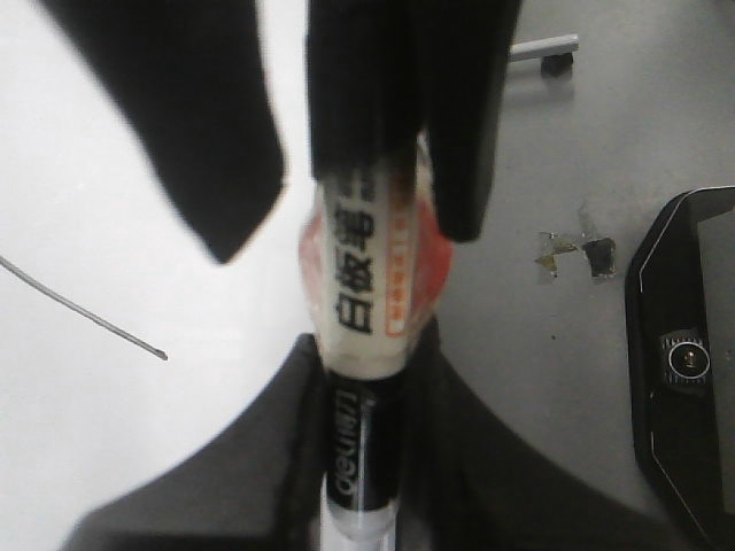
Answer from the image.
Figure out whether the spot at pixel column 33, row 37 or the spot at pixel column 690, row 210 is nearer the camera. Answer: spot at pixel column 33, row 37
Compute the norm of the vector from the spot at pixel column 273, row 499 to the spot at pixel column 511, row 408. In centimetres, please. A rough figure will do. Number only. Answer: 98
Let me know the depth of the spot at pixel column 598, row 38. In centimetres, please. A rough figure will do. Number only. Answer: 109
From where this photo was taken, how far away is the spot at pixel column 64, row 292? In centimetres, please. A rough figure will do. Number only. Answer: 29
